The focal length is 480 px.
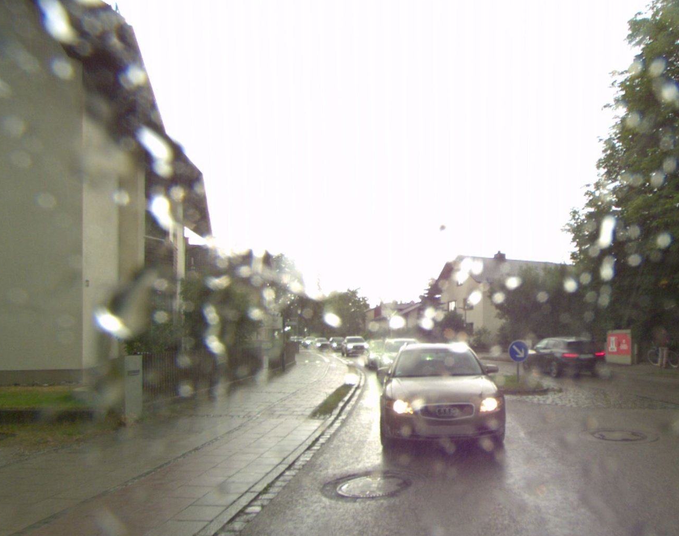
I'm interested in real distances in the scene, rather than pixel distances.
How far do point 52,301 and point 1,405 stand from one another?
136 inches

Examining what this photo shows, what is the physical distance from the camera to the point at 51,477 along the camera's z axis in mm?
6031

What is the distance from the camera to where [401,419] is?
5938 mm

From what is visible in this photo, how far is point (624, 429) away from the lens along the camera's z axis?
6.88 m

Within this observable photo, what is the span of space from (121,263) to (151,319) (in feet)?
10.3

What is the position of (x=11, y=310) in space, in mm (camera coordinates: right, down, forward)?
(-7010, 1098, 12430)

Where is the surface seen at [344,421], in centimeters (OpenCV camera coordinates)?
(17, 309, 946)

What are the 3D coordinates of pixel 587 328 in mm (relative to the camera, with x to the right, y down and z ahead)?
(13008, 3035, 22692)

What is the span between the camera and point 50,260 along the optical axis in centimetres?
1272

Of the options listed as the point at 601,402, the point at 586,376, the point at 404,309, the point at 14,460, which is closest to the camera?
the point at 14,460

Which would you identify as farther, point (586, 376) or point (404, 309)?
point (404, 309)

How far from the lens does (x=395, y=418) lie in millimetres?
5967

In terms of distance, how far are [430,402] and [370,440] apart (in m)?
2.30

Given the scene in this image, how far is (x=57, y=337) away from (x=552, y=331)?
23.5 metres

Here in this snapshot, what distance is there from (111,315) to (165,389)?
6630mm

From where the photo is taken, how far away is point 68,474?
20.4 ft

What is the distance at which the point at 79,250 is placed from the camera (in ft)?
42.2

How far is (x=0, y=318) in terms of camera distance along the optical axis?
12.4 meters

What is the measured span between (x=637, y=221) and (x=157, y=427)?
1463 centimetres

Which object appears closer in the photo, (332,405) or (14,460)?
(14,460)

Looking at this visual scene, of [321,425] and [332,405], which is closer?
[321,425]

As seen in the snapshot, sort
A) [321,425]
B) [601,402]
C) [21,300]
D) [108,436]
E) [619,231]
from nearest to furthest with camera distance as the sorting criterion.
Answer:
[108,436] < [321,425] < [601,402] < [21,300] < [619,231]

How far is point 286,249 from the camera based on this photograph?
63237mm
